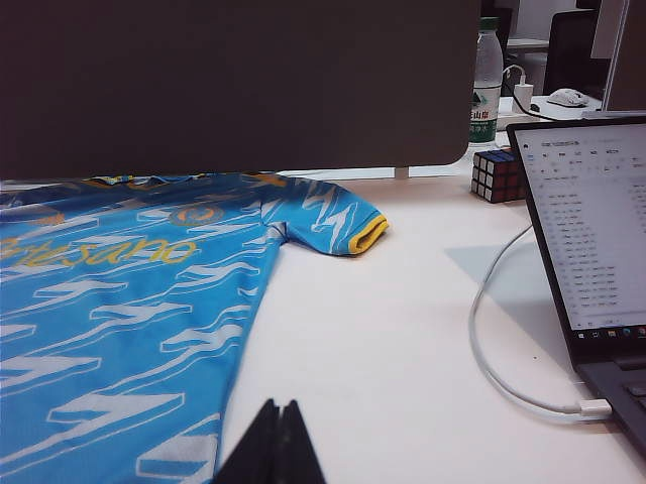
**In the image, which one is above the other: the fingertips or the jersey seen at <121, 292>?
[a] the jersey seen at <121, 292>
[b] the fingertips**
[a] the jersey seen at <121, 292>

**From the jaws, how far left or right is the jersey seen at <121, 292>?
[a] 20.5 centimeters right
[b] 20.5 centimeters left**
[b] 20.5 centimeters left

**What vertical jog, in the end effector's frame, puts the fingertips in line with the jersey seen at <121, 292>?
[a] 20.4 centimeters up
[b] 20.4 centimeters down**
[b] 20.4 centimeters down

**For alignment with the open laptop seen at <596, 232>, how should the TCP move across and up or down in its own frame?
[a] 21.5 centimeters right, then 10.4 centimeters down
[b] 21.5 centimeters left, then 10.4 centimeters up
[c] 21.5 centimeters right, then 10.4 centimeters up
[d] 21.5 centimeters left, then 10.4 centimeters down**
[a] 21.5 centimeters right, then 10.4 centimeters down

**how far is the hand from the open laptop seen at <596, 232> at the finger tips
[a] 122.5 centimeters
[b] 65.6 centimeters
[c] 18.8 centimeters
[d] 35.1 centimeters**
[d] 35.1 centimeters

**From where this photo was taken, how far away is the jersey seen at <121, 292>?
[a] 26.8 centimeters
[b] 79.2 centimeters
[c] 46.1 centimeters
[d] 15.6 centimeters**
[c] 46.1 centimeters

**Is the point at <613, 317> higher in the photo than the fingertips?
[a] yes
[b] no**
[a] yes

